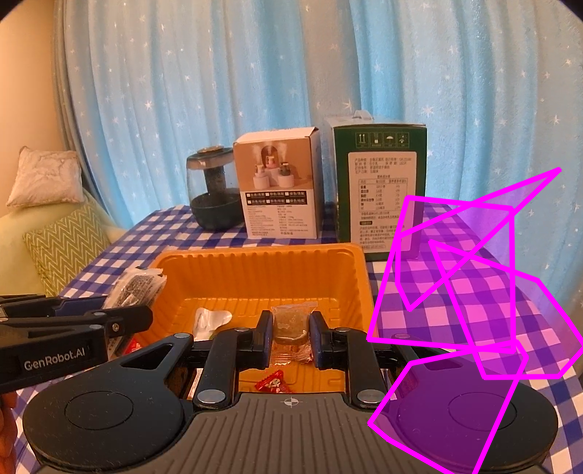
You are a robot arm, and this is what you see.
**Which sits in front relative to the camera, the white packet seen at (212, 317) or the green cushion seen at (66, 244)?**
The white packet, by the look of it.

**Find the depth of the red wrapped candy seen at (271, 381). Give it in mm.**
Looks like 235mm.

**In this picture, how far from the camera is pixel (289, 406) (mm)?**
It's roughly 54mm from the lens.

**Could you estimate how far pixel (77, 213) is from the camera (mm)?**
About 972mm from the camera.

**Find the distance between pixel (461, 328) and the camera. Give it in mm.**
The depth is 269mm.

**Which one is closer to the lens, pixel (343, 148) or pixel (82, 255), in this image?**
Pixel (343, 148), it seems.

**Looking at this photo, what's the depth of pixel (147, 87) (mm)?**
Around 753mm.

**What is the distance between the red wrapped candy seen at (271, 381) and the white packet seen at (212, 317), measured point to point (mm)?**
I get 108mm.

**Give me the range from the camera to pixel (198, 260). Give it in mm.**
Somewhere near 347mm.

